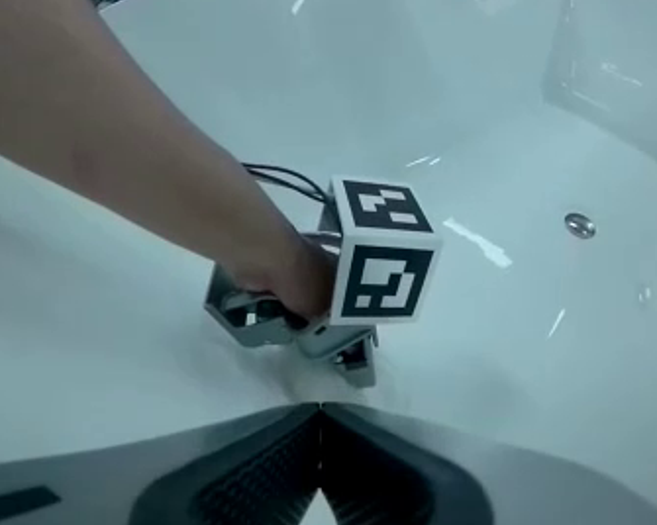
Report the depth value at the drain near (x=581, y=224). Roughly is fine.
Measured from the camera, the drain near (x=581, y=224) is 46 cm away.
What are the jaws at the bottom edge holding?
The jaws at the bottom edge aren't holding anything.
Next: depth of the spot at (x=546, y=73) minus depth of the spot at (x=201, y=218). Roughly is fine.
Along the optical axis, the spot at (x=546, y=73) is offset behind the spot at (x=201, y=218) by 53 cm.
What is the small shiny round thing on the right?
A silver metal drain or fitting
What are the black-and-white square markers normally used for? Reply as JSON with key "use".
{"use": "letting a camera track position and orientation"}
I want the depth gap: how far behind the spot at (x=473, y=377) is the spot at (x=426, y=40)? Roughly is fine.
How much farther the spot at (x=426, y=40) is than the spot at (x=473, y=377) from the camera: 12 cm.
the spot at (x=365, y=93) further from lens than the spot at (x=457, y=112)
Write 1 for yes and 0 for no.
0
